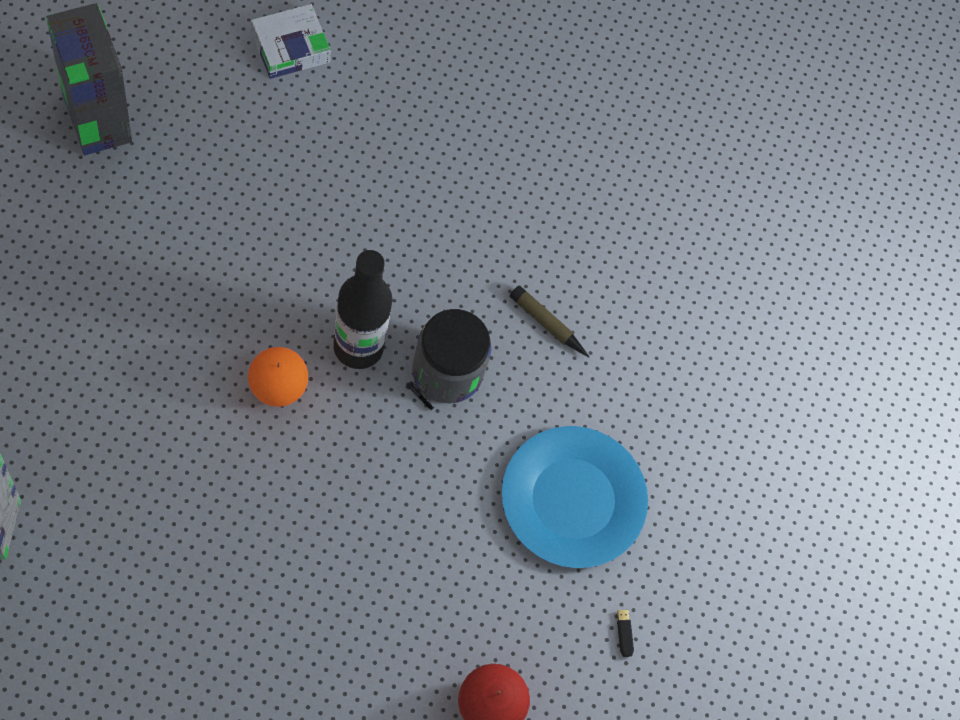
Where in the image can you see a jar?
(451, 356)

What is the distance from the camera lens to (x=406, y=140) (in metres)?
2.11

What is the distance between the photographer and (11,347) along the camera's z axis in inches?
76.47

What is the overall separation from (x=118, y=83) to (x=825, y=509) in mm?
959

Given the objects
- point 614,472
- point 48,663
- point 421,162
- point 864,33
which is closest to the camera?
point 48,663

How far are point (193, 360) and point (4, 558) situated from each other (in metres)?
0.31

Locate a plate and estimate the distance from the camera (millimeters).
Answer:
(575,496), 1953 millimeters

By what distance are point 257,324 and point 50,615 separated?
410 millimetres

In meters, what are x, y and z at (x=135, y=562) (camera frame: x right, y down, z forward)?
(-0.381, 0.224, 1.866)

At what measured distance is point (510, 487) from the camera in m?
1.94

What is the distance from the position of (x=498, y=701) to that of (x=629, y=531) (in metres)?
0.27

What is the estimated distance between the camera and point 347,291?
1842mm

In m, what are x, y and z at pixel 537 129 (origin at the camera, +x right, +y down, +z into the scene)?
(0.073, -0.292, 2.135)

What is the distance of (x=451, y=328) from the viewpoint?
1910 mm

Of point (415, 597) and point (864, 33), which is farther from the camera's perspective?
point (864, 33)

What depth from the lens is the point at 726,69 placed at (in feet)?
7.23

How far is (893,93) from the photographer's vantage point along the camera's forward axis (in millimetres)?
2220

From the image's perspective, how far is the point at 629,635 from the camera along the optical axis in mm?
1893

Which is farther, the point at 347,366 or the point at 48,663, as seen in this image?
the point at 347,366
